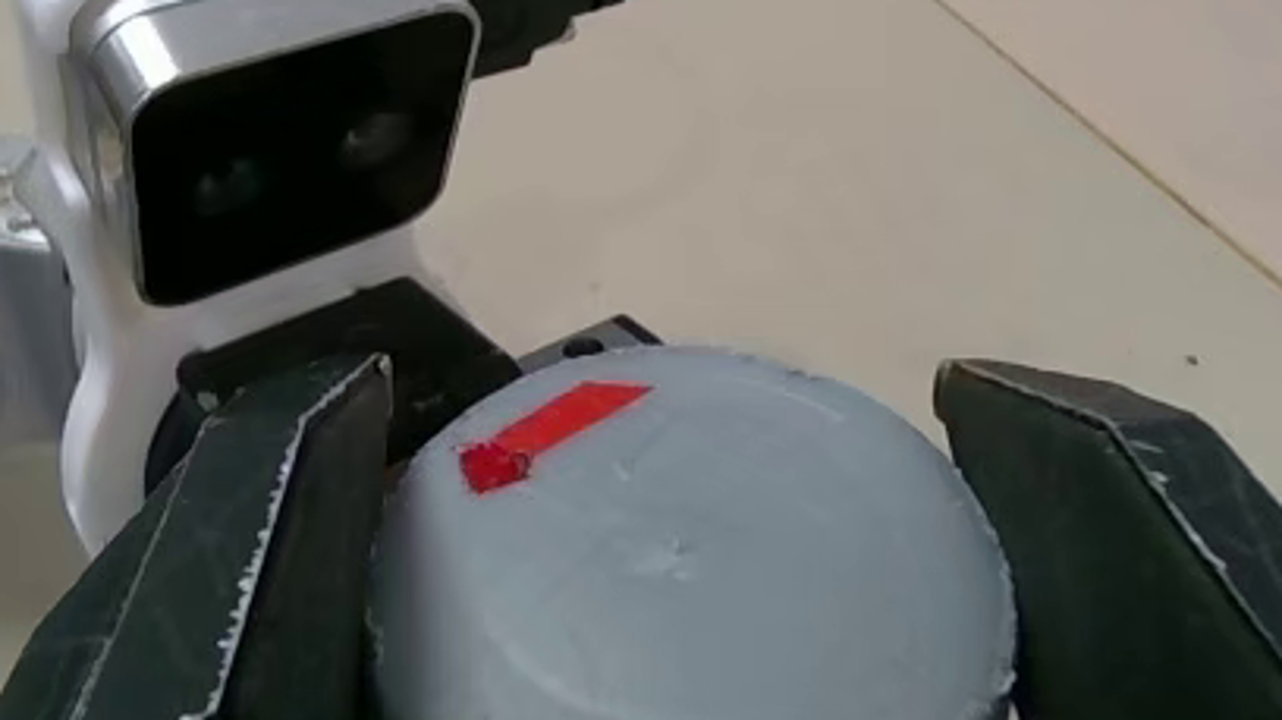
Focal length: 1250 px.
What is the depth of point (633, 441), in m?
0.096
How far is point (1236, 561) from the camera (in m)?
0.066
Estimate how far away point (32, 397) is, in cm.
23.0
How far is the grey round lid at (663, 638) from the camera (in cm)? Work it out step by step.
Physical span ≈ 4.3 cm
Endpoints: (372, 600), (1007, 685)
Span in pixels = √((1007 − 372)² + (685 − 600)²) = 641 px
Distance from the camera = focal length × physical span ÷ span in pixels = 1250 × 4.3 ÷ 641 = 8.4 cm
